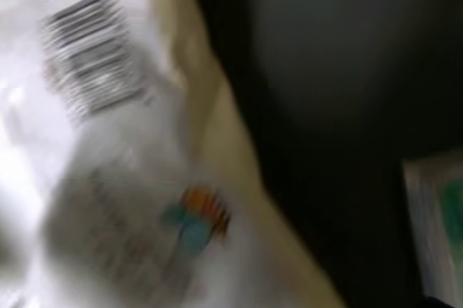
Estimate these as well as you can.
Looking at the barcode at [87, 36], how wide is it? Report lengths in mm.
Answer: 19 millimeters
